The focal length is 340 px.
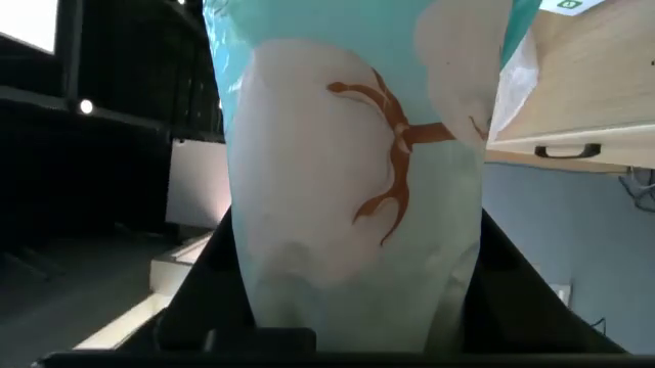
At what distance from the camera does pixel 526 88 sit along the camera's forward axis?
42.2cm

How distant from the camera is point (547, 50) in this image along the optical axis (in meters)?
0.410

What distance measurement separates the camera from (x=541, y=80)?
1.357 feet

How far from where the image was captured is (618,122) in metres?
0.293

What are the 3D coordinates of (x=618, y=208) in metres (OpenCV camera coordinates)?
(1.260, 0.093, 1.433)

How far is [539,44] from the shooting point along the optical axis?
42.7cm

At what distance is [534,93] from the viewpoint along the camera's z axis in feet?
1.406

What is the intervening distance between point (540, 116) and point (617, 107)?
11.5cm

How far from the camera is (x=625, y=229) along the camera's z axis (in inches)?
55.11

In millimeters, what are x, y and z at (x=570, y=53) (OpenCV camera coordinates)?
(269, -146, 365)

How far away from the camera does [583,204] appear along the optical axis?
1552 mm

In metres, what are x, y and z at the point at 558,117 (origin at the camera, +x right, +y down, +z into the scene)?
(0.262, -0.078, 0.375)

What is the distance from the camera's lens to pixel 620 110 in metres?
0.291
